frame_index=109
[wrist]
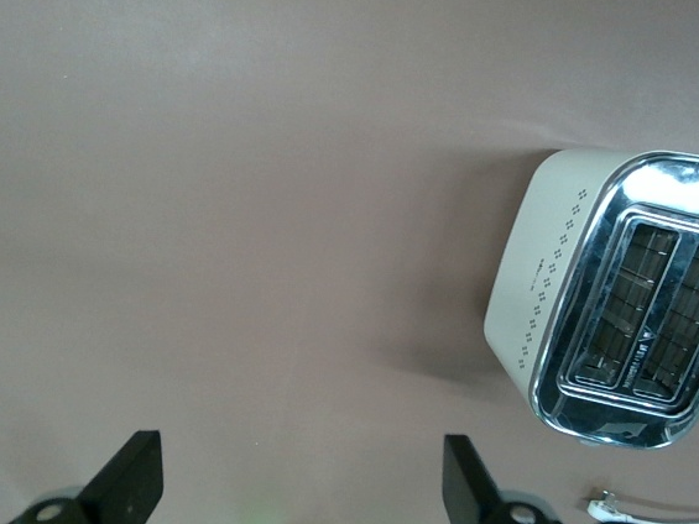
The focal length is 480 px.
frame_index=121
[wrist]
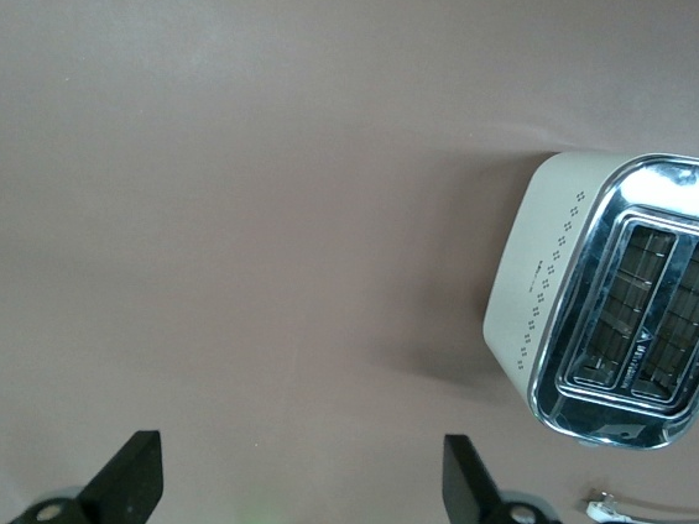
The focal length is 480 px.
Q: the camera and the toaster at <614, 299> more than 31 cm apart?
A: Yep.
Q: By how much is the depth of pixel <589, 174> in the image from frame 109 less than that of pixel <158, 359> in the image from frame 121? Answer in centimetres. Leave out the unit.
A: 20
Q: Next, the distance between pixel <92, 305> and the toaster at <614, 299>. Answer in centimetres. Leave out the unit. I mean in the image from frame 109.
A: 57
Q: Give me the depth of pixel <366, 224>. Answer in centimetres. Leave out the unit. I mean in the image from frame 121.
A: 56
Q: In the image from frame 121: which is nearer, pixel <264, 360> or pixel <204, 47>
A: pixel <204, 47>
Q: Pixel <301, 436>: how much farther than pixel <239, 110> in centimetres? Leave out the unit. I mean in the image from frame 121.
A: 9
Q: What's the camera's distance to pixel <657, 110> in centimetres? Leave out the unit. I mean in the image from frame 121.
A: 53
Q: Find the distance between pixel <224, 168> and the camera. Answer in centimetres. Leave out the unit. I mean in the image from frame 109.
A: 54
